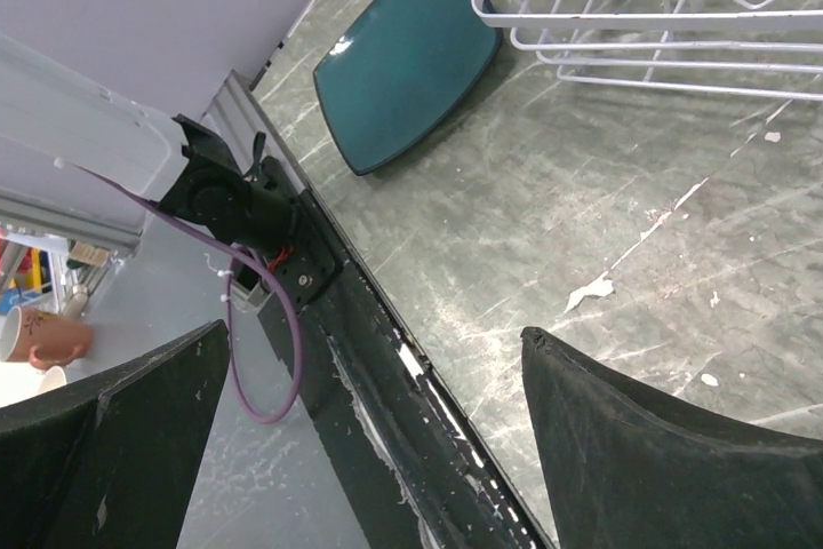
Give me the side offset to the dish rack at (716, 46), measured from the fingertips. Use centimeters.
About 20.8 centimeters right, I think.

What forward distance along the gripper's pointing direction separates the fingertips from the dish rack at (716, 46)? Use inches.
8.8 inches from the fingertips.

